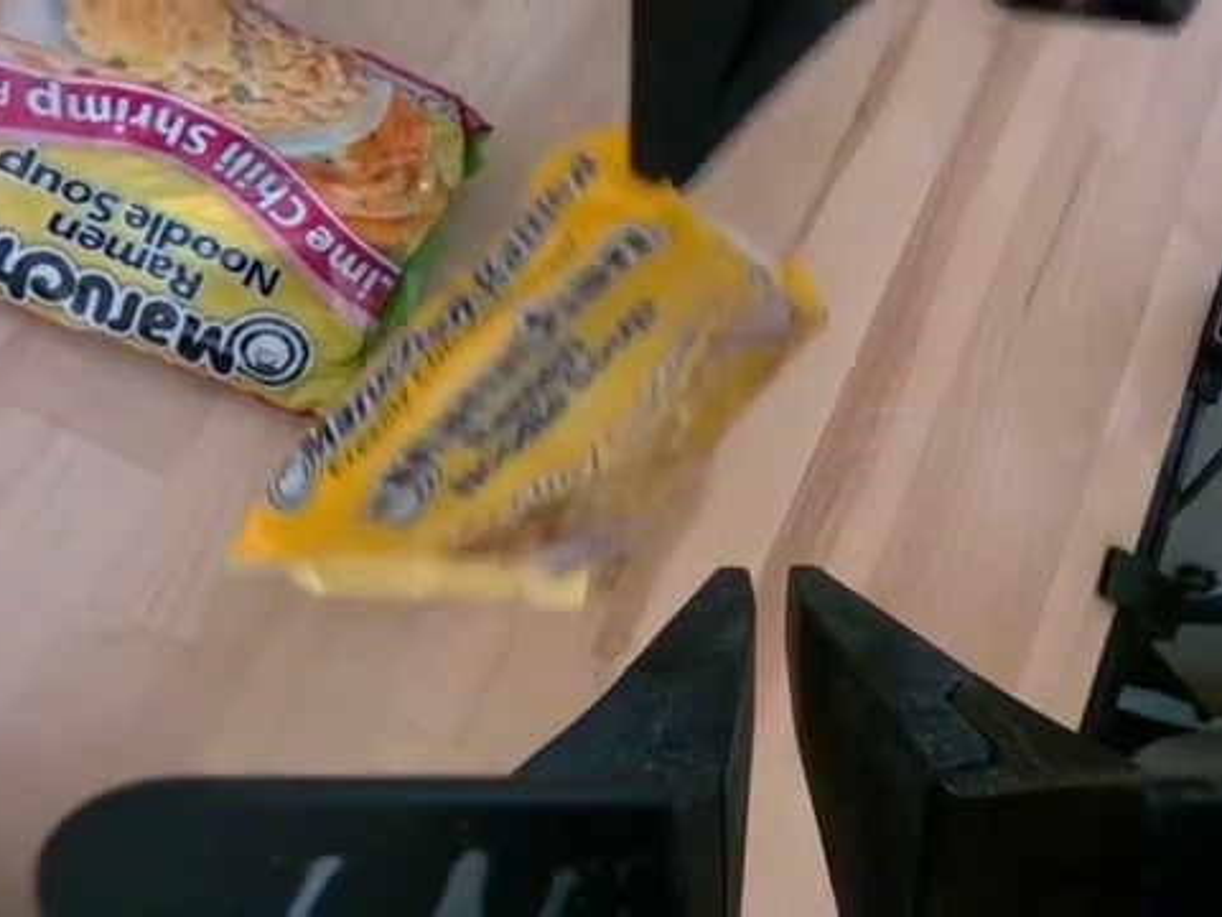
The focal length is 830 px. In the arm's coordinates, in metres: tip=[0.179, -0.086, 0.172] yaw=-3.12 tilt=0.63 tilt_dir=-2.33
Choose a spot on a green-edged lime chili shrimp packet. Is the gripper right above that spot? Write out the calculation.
Green-edged lime chili shrimp packet: pixel (154, 187)
Going straight down, the gripper lands at: (483, 564)
Offset right in the image: about -0.093 m
Offset up in the image: about 0.098 m
Image right, in the arm's axes = (cos(yaw), sin(yaw)) = (cos(-3.12), sin(-3.12)) = (-1.000, -0.022)
Image up, in the arm's axes = (-sin(yaw), cos(yaw)) = (0.022, -1.000)
Move = offset right * image right + offset up * image up = -0.093 * (-1.000, -0.022) + 0.098 * (0.022, -1.000) = (0.095, -0.096) m
Target = tip + move = (0.179, -0.086) + (0.095, -0.096) = (0.274, -0.182) m
Length of the move = sqrt(0.095^2 + (-0.096)^2) = 0.135 m
Lined up (within 0.02 m)? 0.135 >= 0.02, so no
